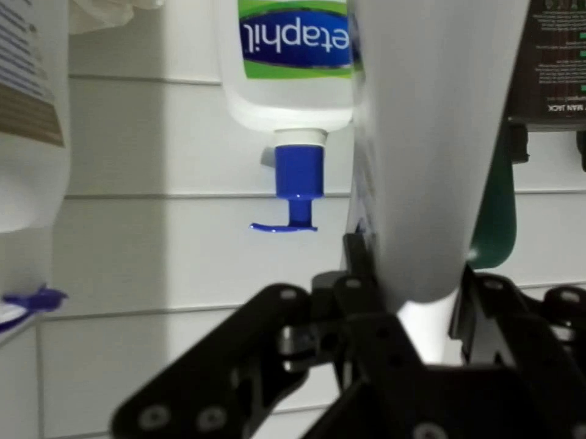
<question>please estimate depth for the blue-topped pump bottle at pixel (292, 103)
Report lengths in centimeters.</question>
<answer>24.9</answer>
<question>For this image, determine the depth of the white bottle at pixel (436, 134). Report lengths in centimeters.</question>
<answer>12.4</answer>
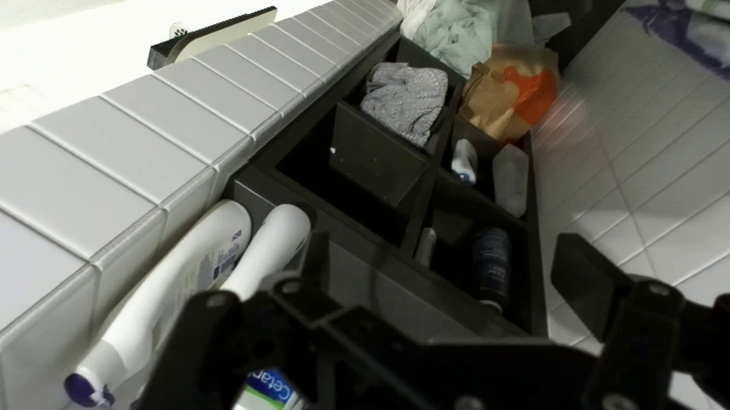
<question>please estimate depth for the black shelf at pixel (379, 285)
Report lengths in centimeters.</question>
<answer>49.3</answer>
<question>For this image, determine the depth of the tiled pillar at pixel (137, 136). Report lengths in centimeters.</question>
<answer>40.3</answer>
